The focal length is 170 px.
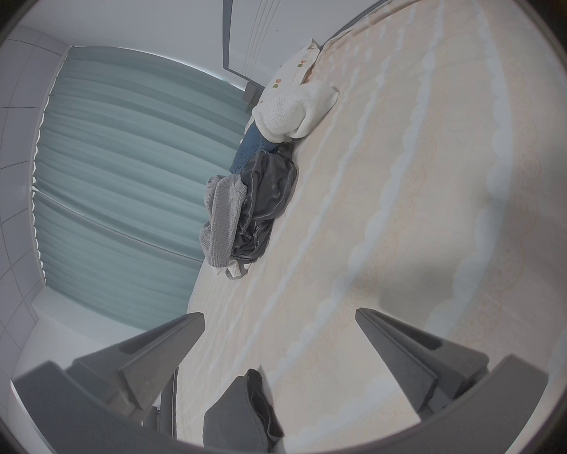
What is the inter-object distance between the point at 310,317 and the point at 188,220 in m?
1.661

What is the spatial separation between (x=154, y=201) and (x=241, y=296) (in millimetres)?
1560

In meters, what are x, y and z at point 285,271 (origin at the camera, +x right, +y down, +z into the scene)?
(0.003, 0.059, 0.214)

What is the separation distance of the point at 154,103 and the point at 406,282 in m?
1.831

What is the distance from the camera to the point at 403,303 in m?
0.086

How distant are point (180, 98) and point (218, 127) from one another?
1.422 feet

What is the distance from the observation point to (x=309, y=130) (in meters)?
0.300

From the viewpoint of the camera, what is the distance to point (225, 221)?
28.4cm

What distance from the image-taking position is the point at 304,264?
0.186 meters

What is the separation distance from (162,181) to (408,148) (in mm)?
1708

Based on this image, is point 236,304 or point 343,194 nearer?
point 343,194

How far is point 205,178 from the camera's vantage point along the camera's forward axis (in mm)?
1400

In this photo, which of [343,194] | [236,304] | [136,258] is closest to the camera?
[343,194]

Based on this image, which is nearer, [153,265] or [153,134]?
[153,134]

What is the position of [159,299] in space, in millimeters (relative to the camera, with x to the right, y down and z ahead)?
(-1577, 916, 1689)

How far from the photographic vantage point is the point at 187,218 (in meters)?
1.483

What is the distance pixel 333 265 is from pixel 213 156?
153.3 centimetres

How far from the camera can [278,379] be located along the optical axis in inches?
5.58

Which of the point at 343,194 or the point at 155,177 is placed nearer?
the point at 343,194

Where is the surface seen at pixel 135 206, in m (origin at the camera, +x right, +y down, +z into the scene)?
(-1.421, -0.204, 1.254)

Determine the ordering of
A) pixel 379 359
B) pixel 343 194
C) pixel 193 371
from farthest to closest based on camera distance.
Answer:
pixel 193 371 > pixel 343 194 > pixel 379 359

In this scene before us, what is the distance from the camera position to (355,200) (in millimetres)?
154

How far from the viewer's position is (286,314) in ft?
0.585
